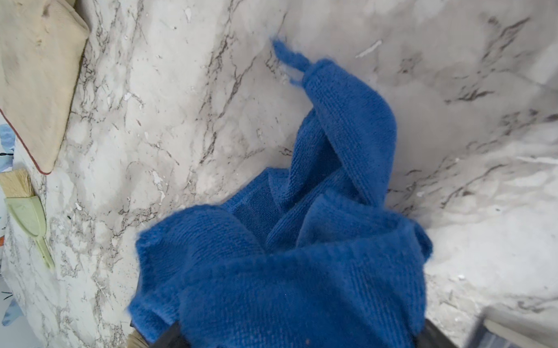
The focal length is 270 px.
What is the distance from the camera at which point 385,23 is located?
12.0cm

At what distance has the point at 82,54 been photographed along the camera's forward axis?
0.255 metres

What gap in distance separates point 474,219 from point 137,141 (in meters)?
0.248

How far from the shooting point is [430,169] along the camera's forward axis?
0.408ft

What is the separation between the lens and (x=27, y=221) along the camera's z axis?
1.484ft

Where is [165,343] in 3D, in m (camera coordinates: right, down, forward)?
(-0.034, 0.048, 0.083)

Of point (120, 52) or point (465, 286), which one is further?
point (120, 52)

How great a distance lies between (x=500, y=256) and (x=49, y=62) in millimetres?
356

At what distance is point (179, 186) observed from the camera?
9.01 inches

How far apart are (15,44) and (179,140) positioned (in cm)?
20.7

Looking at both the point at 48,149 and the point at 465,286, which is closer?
the point at 465,286

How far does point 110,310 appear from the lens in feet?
1.248

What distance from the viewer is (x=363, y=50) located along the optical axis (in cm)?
12.7

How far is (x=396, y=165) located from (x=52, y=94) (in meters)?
0.318

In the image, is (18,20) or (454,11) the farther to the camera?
(18,20)

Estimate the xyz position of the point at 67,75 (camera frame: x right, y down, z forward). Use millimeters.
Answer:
(-185, -80, 253)

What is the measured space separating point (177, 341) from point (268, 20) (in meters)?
0.144

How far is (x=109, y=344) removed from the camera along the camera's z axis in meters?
0.420

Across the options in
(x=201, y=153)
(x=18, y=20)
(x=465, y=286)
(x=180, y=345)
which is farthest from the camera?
(x=18, y=20)

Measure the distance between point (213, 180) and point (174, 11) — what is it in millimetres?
107

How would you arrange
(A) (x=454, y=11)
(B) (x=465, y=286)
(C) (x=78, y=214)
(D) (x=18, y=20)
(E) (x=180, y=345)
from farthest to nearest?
(C) (x=78, y=214) → (D) (x=18, y=20) → (B) (x=465, y=286) → (A) (x=454, y=11) → (E) (x=180, y=345)

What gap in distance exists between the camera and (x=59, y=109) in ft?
0.927

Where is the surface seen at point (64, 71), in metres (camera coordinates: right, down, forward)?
(-0.185, -0.083, 0.250)
